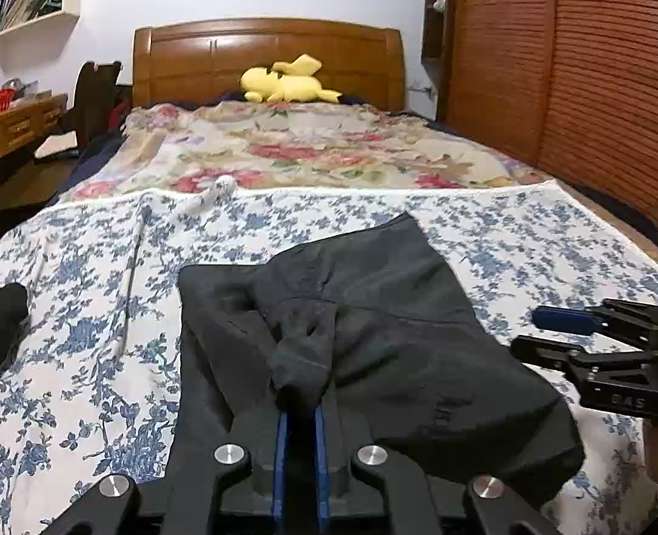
[request] distance camera the surface at [129, 390]
A rough figure will do.
[reply] Approximately 27 centimetres.
[request] Looking at this photo, would you say the surface at [88, 257] is nearer to the camera than the surface at [582, 47]?
[reply] Yep.
[request] How much further from the camera does the surface at [91, 24] appear to be than the surface at [73, 198]? A rough figure will do.
[reply] Approximately 64 centimetres.
